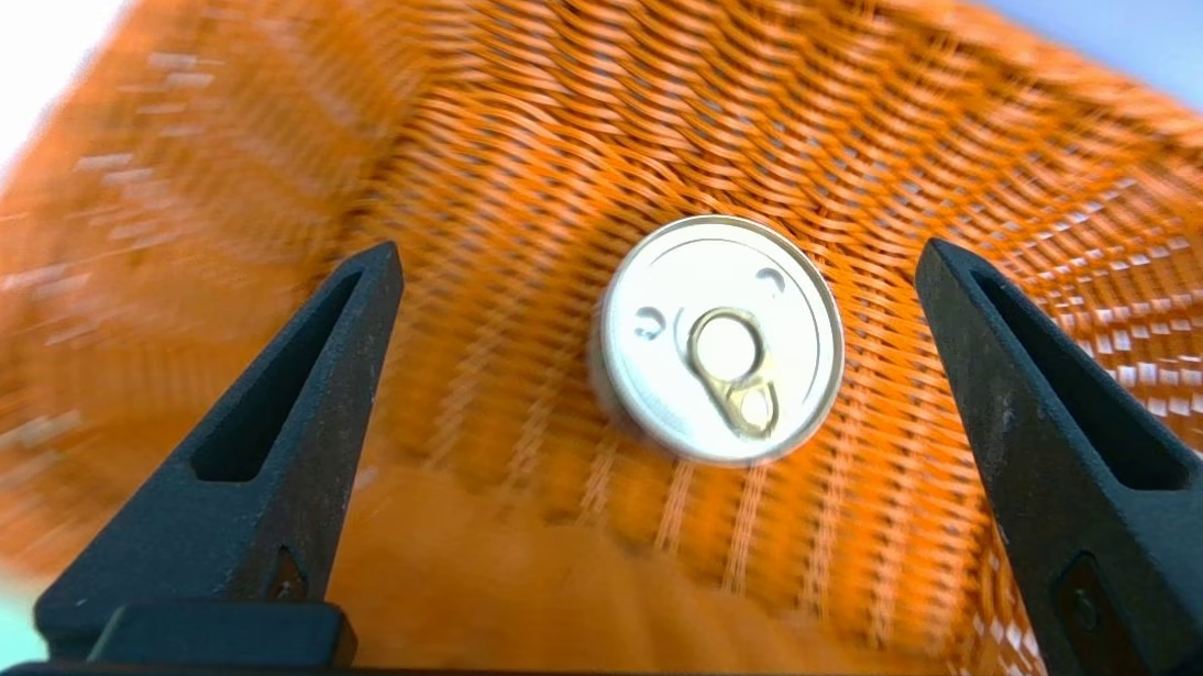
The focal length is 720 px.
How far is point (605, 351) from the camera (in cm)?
18.5
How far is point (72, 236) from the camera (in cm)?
13.6
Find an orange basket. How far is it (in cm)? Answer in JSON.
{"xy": [484, 77], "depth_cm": 23.6}
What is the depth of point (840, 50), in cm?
19.8
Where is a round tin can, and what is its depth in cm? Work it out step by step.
Location: (718, 327)
Edge pixels: (614, 278), (832, 404)
Apparent span = sqrt((832 - 614)**2 + (404 - 278)**2) = 252 px
Actual span ~ 6.7 cm
Depth = focal length * actual span / apparent span = 720 * 6.7 / 252 = 19.1 cm
